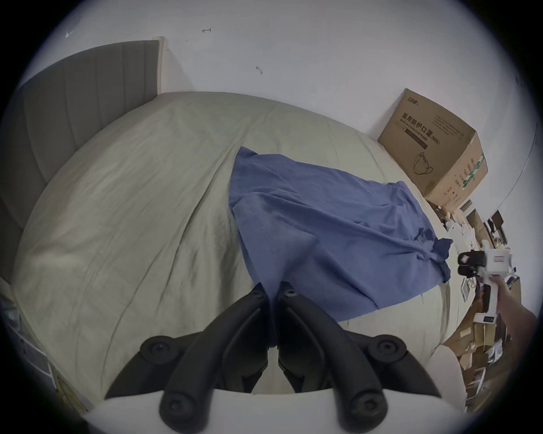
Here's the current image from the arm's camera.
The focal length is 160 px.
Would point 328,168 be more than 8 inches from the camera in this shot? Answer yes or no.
Yes

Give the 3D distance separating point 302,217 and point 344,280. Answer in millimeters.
112 millimeters

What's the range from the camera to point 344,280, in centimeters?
19.3 centimeters

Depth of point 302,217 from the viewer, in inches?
9.5 inches

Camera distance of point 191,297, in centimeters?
15.0 centimeters

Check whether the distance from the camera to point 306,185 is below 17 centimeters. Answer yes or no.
No

